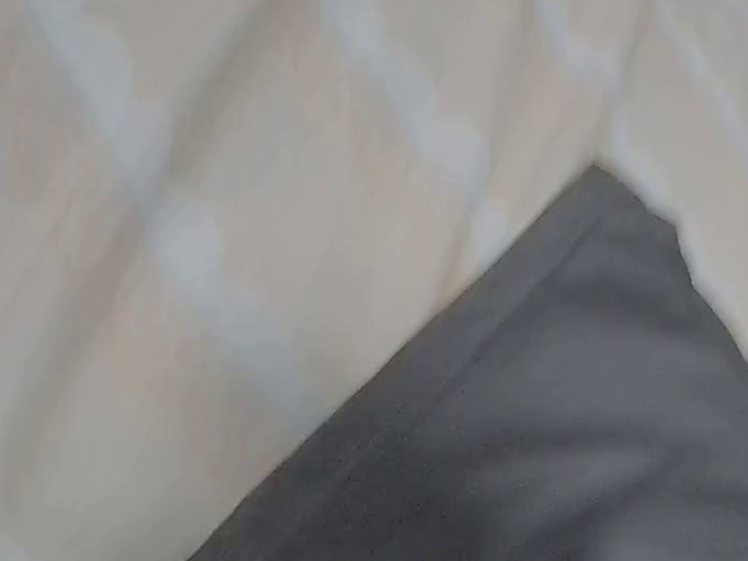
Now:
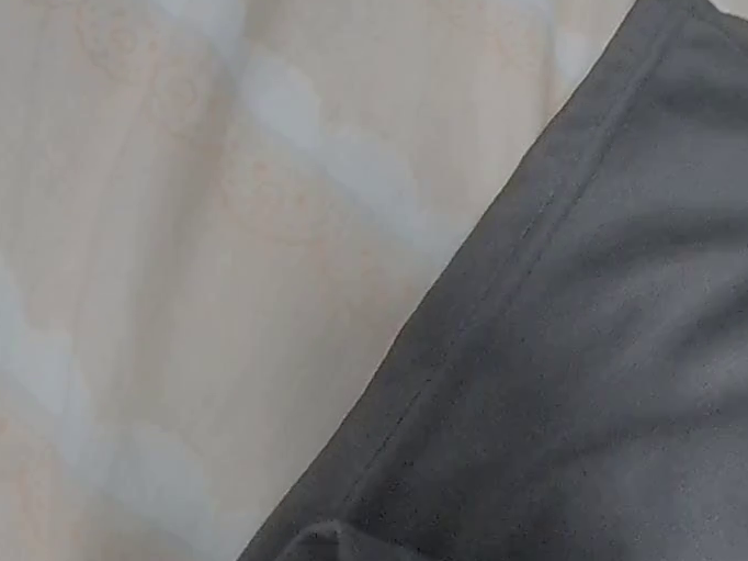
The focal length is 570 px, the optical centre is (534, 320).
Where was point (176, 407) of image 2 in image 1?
[33, 523]
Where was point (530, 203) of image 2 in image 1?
[401, 390]
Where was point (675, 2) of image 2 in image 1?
[603, 194]
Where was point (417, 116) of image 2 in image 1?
[312, 283]
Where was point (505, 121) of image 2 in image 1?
[399, 298]
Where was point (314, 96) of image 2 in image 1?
[217, 246]
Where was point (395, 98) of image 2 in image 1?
[295, 260]
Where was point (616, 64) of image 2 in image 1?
[527, 253]
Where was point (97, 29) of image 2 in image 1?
[30, 133]
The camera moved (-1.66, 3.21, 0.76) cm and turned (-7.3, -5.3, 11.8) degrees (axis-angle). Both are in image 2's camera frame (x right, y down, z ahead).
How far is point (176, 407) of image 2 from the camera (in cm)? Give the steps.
Same point in image 1: (33, 523)
Lens distortion: too large to triangulate
Depth ≈ 9.7 cm
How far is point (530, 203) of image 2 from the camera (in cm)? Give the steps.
Same point in image 1: (401, 390)
Lens distortion: small
With the camera's turn undone = (401, 390) rotated by (7.3, 5.3, -11.8) degrees = (466, 337)
Shift in y = 337 - 203 = 134 px
Pixels from centre = 337 - 320 = 17 px
Depth = (focal length * move down - pixels from centre * move ahead) / shift = (570 * 3.21 - 17 * 0.76) / 134 = (1829.7 - 12.92) / 134 = 1816.78 / 134 = 13.6 cm
